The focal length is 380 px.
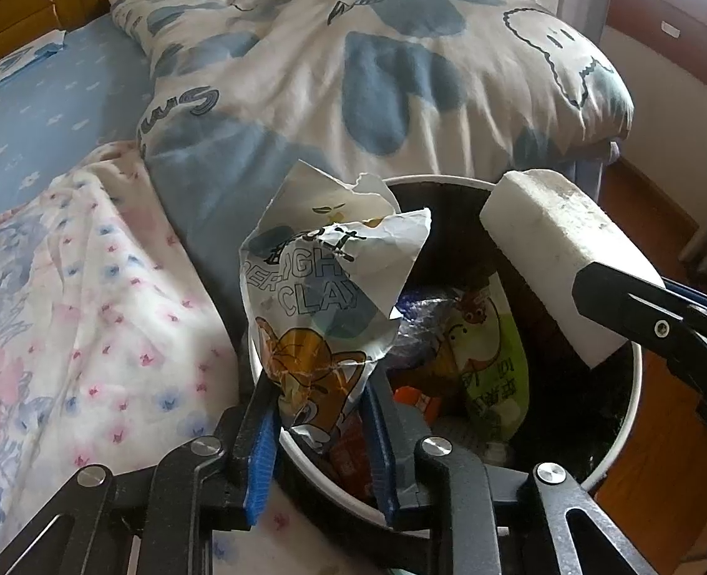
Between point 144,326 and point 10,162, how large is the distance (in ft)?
2.18

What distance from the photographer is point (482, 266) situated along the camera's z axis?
0.25 meters

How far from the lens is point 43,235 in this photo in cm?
23.5

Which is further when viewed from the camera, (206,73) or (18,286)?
(206,73)

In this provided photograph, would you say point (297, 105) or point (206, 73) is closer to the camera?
point (297, 105)

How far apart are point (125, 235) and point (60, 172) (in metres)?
0.36

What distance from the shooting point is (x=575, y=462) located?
0.15 m

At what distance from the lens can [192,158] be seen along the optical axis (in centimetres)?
26.2

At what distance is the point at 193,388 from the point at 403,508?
0.13 meters

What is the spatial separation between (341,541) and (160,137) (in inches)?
12.29

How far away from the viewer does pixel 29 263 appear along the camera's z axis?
218 millimetres

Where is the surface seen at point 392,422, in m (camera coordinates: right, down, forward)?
(0.010, 0.032, 0.088)

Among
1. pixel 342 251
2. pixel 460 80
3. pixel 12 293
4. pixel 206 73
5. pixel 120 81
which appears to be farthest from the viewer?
pixel 120 81

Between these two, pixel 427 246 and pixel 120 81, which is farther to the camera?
pixel 120 81

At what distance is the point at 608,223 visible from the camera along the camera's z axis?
5.32 inches

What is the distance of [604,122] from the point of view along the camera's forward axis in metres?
0.34

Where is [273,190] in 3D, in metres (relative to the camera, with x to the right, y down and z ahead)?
(-0.054, -0.065, 0.249)

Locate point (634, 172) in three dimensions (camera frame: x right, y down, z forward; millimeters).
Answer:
(1140, -442, 1194)

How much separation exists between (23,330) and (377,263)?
9.51 inches

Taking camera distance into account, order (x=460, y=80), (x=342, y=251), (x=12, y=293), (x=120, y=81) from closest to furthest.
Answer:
(x=342, y=251), (x=12, y=293), (x=460, y=80), (x=120, y=81)

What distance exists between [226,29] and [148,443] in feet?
1.72

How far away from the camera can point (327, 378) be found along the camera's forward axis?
3.81 inches

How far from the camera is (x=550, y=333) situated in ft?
0.75
